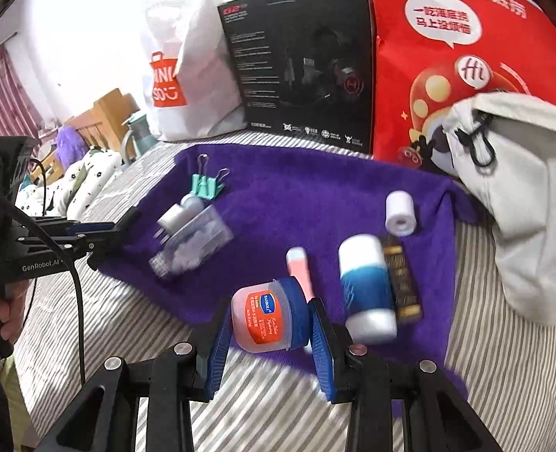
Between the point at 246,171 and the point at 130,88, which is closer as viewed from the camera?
the point at 246,171

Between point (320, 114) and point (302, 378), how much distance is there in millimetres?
307

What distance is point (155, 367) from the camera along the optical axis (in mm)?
60

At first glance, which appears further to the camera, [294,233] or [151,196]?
[151,196]

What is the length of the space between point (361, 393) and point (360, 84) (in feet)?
0.955

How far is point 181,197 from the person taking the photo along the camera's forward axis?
0.295m

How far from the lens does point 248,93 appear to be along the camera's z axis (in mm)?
333

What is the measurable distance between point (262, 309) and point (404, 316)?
0.377ft

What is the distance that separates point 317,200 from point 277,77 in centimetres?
18.7

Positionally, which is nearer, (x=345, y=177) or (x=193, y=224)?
(x=193, y=224)

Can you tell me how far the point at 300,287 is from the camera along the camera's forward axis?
4.44 inches

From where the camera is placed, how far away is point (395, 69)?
18.7 centimetres

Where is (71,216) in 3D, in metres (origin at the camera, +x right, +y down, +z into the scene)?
(-0.886, -0.063, 0.740)

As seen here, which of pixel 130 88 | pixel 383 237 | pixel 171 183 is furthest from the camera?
pixel 130 88

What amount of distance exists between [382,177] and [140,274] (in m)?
0.257

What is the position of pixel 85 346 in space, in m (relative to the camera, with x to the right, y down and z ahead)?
(-0.218, 0.132, 0.177)

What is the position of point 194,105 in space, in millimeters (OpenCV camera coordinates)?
(-132, -196, 334)

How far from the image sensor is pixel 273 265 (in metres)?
0.210

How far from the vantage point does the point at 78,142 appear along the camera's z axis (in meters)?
1.177

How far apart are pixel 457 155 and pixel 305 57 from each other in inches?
8.18

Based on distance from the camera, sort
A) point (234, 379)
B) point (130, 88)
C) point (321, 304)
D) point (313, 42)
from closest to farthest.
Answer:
point (321, 304) → point (234, 379) → point (313, 42) → point (130, 88)

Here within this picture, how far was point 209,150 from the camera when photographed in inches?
12.34

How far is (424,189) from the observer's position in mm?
204
